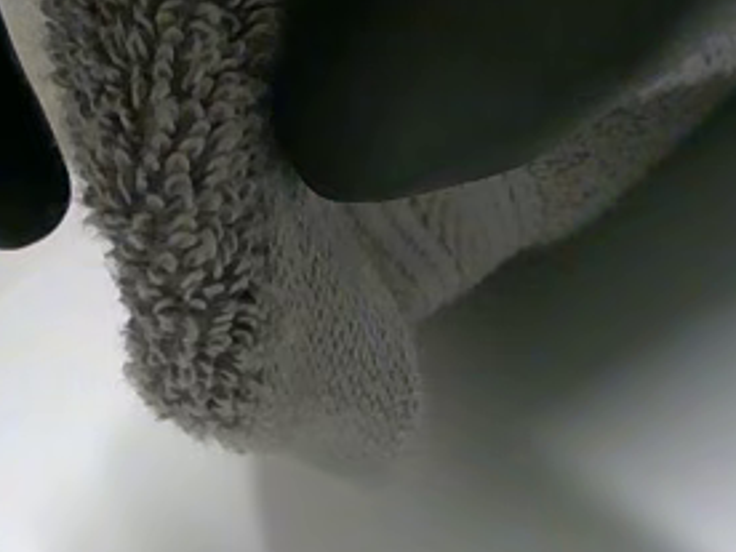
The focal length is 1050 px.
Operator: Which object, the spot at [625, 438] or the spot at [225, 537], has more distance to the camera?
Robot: spot at [225, 537]
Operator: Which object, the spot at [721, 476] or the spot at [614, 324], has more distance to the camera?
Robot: spot at [614, 324]
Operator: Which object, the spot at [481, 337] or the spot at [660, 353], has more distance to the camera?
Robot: spot at [481, 337]
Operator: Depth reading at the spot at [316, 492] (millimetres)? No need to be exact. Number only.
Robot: 215
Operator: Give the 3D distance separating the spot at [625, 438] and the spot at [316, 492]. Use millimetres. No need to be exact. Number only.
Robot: 64
